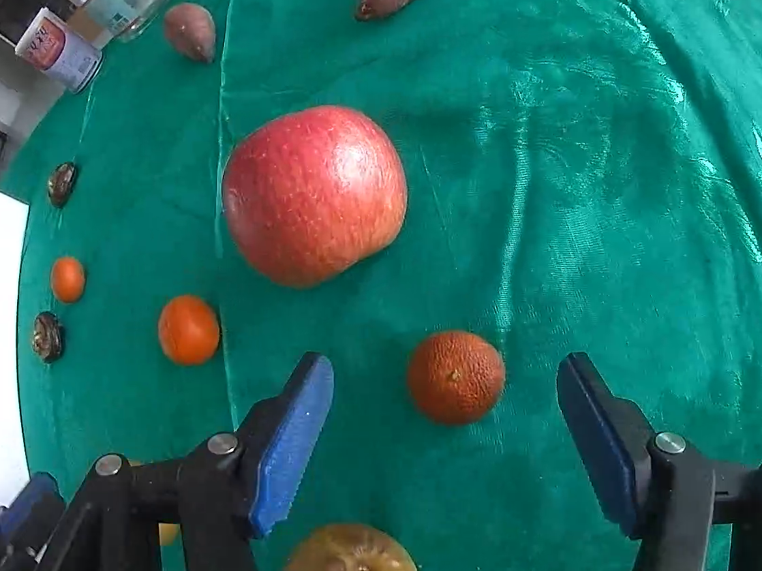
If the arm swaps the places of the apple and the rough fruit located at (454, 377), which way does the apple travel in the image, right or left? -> right
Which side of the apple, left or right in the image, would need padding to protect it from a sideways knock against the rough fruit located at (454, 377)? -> right
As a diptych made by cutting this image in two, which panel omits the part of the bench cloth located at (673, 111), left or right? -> left
